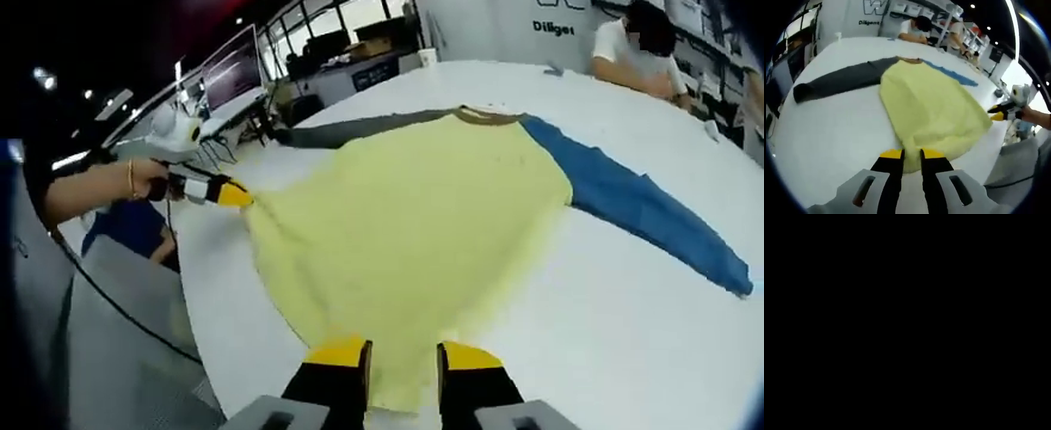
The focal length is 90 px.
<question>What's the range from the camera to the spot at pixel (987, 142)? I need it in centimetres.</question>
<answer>Around 18.5 cm</answer>
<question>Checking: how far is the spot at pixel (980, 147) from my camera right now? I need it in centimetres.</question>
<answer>Around 17.2 cm</answer>
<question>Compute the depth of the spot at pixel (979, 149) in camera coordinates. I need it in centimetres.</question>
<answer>Around 16.9 cm</answer>
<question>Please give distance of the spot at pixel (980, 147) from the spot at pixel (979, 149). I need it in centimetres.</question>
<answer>Around 0.6 cm</answer>
